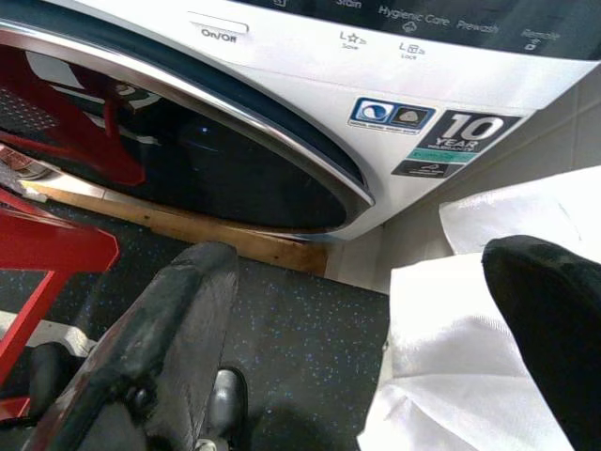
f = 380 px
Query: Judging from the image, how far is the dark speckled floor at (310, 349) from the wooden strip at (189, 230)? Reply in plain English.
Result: About 12.4 inches, straight-line.
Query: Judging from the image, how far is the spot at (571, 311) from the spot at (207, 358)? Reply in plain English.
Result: About 2.7 inches, straight-line.
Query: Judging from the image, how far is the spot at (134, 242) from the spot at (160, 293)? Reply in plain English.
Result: About 25.9 inches, straight-line.
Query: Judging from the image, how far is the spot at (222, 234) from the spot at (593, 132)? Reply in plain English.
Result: About 23.1 inches, straight-line.
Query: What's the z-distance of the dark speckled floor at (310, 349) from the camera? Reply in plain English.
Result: That's 25.6 inches.
